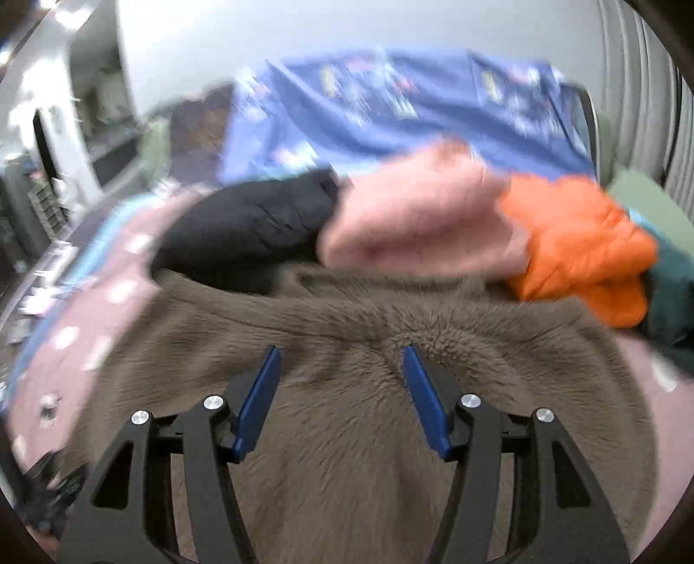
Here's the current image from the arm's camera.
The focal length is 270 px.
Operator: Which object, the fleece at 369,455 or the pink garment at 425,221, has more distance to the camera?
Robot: pink garment
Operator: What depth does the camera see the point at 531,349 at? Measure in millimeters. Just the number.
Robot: 171
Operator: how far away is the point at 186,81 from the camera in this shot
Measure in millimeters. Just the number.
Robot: 996
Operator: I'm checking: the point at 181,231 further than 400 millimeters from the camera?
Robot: Nope.
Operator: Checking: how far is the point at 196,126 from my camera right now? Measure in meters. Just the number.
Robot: 0.965
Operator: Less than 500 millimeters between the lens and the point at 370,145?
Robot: Nope.
